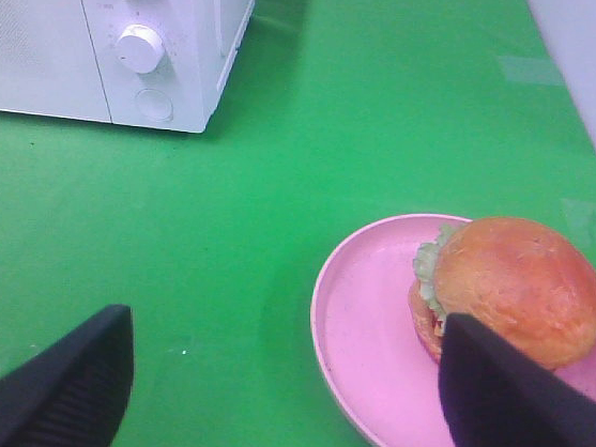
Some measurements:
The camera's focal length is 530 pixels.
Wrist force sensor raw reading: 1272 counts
### what depth is the burger at (513, 284) at
12.4 inches

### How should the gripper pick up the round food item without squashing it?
Grip its sides gently.

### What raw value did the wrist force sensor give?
1272 counts

### If you stretched a string from point (534, 14) straight to the burger at (513, 284), how long would it be?
21.6 inches

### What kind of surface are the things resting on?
They are resting on a plain green surface.

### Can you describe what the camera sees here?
A burger or sandwich with a browned bun sits on a pink plate on a green surface. A pale grey box-like object with round knobs stands at the upper left. Two dark, blurry gripper fingers reach in from the bottom edge.

